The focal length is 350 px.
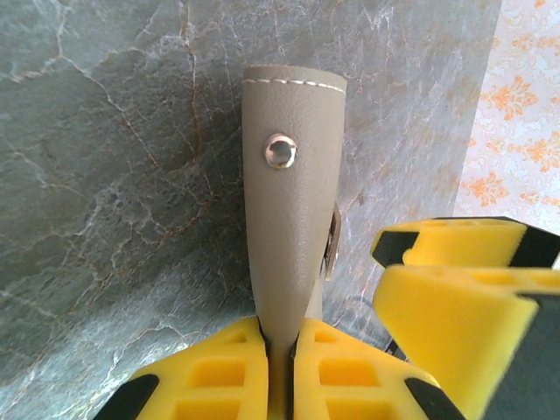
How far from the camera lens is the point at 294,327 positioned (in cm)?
7.7

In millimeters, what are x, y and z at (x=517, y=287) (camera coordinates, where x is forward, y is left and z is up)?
(84, -59, -19)

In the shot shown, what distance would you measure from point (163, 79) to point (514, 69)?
0.544 m

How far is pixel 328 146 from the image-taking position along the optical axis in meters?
0.071

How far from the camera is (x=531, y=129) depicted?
1.557 feet

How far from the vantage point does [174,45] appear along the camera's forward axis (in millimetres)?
88

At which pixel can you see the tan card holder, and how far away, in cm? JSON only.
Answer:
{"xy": [293, 227], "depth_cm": 7.1}

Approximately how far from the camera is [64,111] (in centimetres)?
7.2

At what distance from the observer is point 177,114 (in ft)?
0.310

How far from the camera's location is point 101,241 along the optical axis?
8.7cm

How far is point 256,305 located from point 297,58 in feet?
0.312

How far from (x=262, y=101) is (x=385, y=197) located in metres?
0.208

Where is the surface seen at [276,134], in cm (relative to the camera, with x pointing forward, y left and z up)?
(6.6, 0.0, 1.5)

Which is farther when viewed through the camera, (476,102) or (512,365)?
(476,102)

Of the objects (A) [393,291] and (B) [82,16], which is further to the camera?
(A) [393,291]

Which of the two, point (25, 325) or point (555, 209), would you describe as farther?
point (555, 209)

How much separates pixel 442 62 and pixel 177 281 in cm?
28.0

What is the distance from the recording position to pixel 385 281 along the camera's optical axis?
0.343 feet
